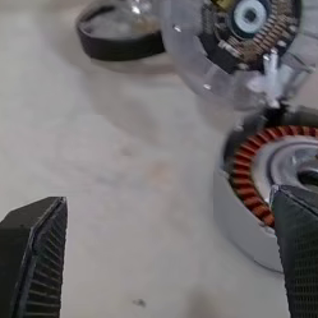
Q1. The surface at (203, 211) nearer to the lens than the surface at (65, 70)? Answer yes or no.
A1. Yes.

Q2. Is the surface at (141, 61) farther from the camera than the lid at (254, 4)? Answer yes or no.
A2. Yes.

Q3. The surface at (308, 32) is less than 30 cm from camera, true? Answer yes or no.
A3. Yes.

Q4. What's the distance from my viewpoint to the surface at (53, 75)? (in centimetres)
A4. 31.4

